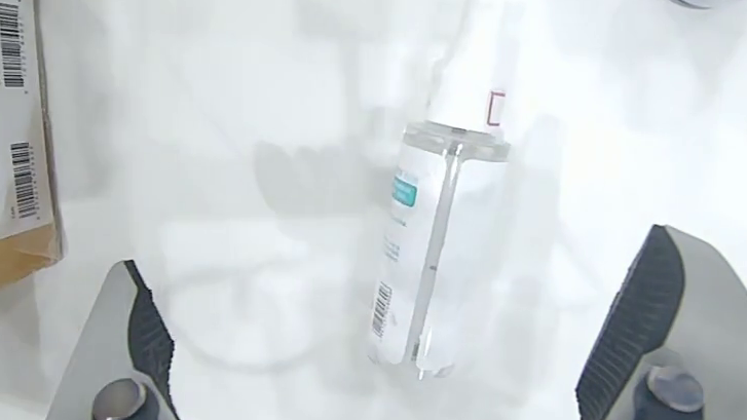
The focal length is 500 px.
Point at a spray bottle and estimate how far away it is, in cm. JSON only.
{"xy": [448, 183], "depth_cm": 16.8}
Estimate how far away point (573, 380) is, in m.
0.229
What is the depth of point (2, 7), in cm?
19.4
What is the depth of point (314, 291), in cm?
23.5
